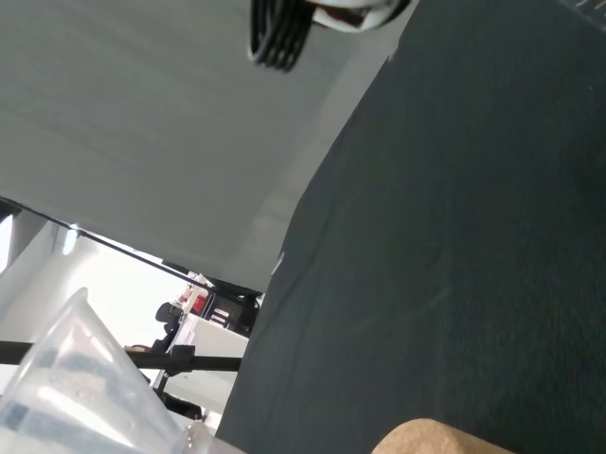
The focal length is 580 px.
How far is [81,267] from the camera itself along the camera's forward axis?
511.3cm

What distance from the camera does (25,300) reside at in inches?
196.24

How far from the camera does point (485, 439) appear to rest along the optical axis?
188 mm

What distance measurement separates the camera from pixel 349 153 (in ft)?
2.301

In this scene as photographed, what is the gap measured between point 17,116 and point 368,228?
3.094ft

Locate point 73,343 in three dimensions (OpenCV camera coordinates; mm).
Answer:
(-50, 25, 125)

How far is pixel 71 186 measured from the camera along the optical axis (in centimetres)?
125.2

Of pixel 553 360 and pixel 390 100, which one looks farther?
pixel 390 100

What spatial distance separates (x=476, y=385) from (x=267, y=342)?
1.479 feet

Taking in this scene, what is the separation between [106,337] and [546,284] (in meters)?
0.141

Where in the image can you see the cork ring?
[445, 440]

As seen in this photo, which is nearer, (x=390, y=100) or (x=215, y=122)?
(x=390, y=100)

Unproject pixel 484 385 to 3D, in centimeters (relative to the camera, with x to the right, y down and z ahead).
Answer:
(6.2, 5.5, 20.2)

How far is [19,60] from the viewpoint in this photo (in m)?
1.042

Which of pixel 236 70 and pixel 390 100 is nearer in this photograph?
pixel 390 100

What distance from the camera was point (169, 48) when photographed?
3.210 feet

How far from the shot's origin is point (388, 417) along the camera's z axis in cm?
26.3

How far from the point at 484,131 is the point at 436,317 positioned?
11.2 cm
